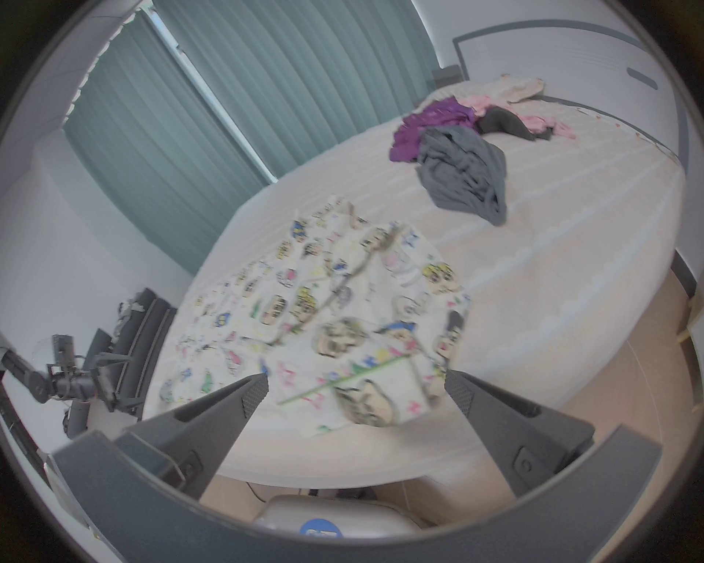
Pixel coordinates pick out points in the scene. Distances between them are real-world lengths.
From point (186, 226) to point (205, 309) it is 1.868 m.
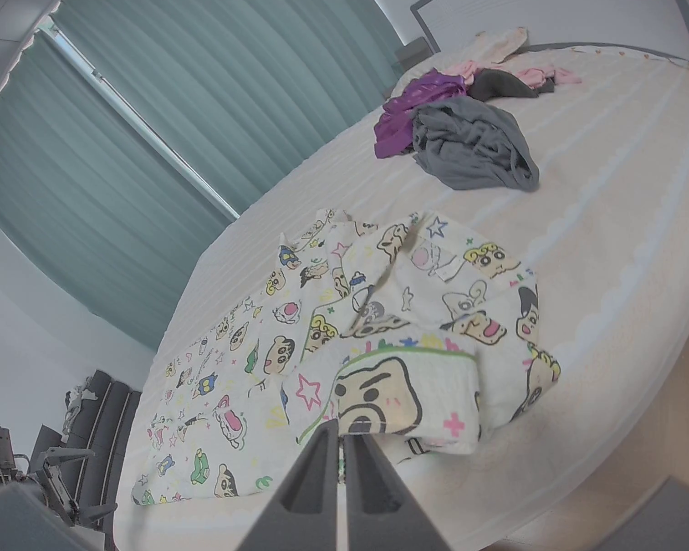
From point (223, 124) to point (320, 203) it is 1.296 m.
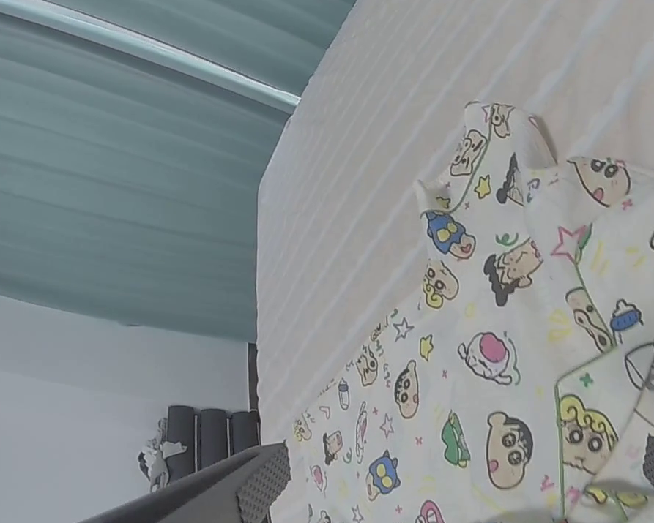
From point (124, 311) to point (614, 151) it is 2.535 m.
